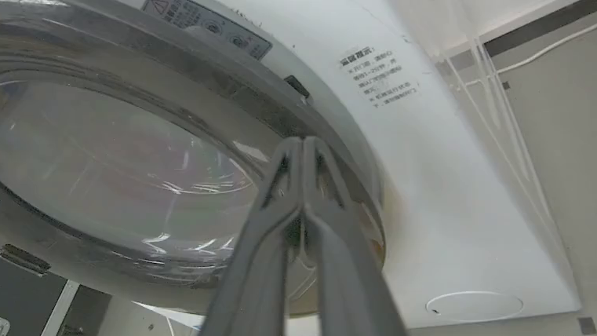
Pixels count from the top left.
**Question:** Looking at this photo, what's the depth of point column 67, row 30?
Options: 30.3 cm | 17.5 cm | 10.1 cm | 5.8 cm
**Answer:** 17.5 cm

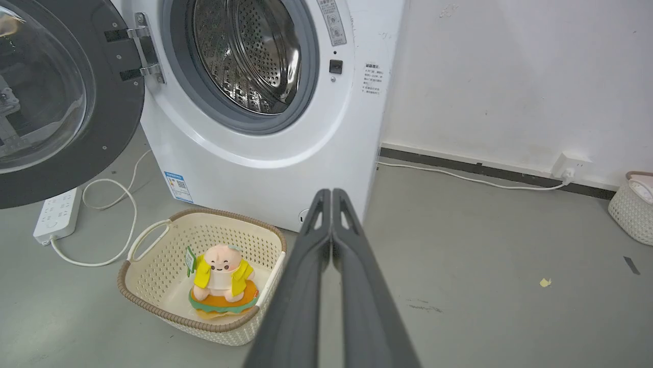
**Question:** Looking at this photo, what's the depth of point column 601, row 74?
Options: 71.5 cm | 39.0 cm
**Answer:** 71.5 cm

